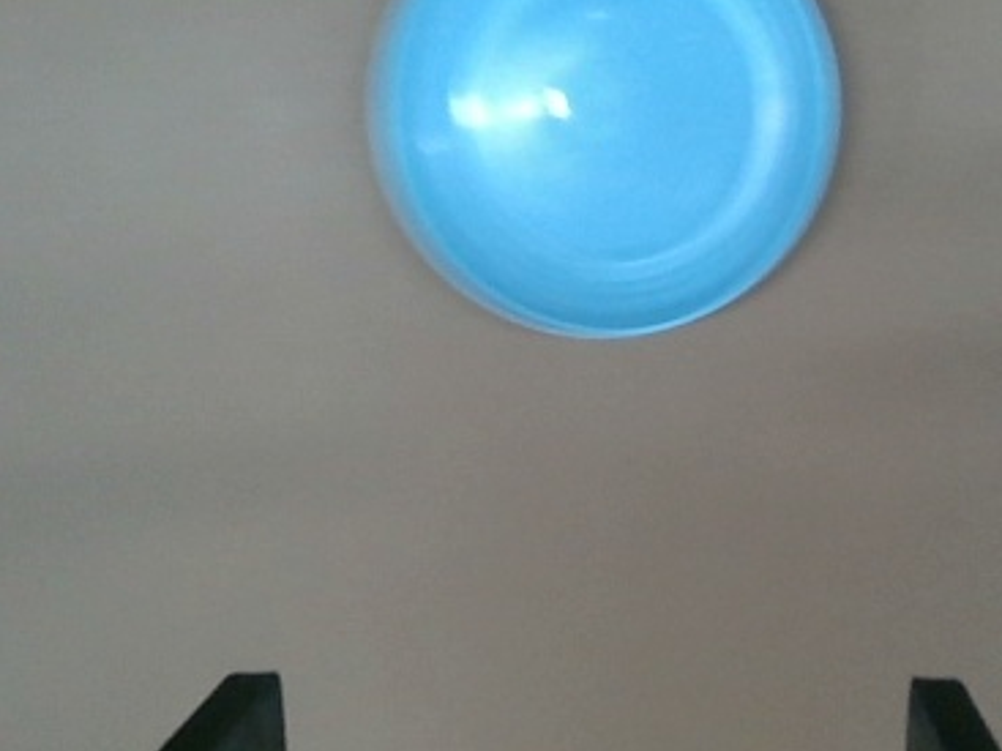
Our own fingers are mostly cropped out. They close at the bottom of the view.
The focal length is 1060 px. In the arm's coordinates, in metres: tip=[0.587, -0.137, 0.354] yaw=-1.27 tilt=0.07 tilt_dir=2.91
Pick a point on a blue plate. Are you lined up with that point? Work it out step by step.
Blue plate: at (602, 107)
Where the gripper would land: (668, 355)
Gap right in the picture ≈ -0.028 m
Gap up in the picture ≈ 0.116 m
Picture right, in the arm's axes = (cos(yaw), sin(yaw)) = (cos(-1.27), sin(-1.27)) = (0.296, -0.955)
Picture up, in the arm's axes = (-sin(yaw), cos(yaw)) = (0.955, 0.296)
Move = gap right * picture right + gap up * picture up = -0.028 * (0.296, -0.955) + 0.116 * (0.955, 0.296) = (0.102, 0.061) m
Target = tip + move = (0.587, -0.137) + (0.102, 0.061) = (0.689, -0.076) m
Distance to move = sqrt(0.102^2 + 0.061^2) = 0.119 m
Lined up (within 0.02 m)? 0.119 >= 0.02, so no
